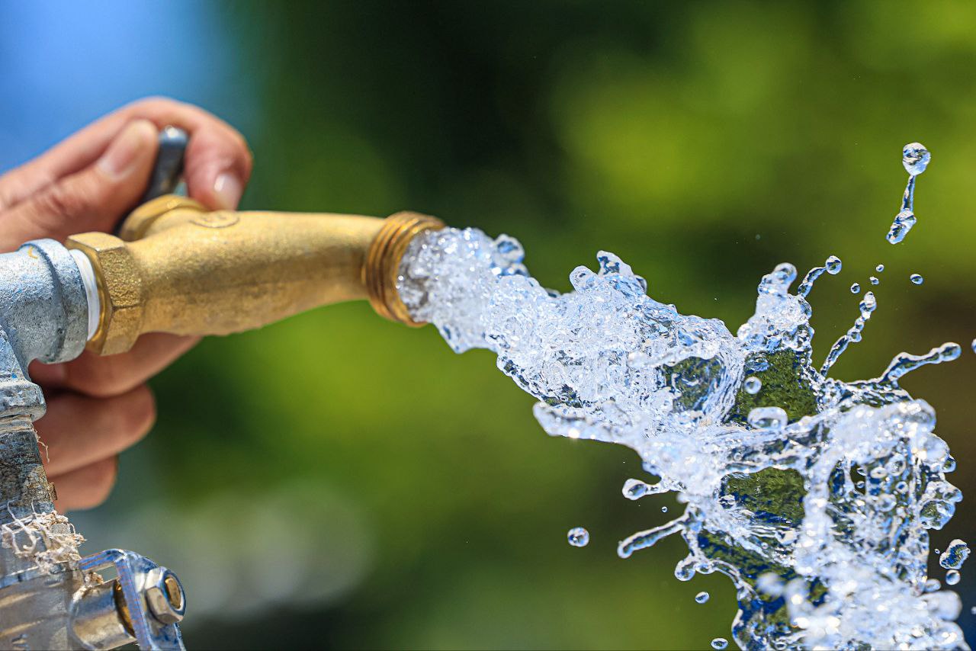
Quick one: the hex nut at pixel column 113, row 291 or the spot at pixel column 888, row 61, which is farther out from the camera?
the spot at pixel column 888, row 61

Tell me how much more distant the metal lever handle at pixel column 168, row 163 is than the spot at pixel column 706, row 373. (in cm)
approximately 10.2 cm

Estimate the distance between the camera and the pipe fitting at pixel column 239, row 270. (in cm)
approximately 39.8 cm

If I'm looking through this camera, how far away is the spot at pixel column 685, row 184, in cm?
approximately 57.0 cm

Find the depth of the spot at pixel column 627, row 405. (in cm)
approximately 35.7 cm

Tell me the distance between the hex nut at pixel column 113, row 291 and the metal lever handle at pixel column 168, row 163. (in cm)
approximately 9.0 cm

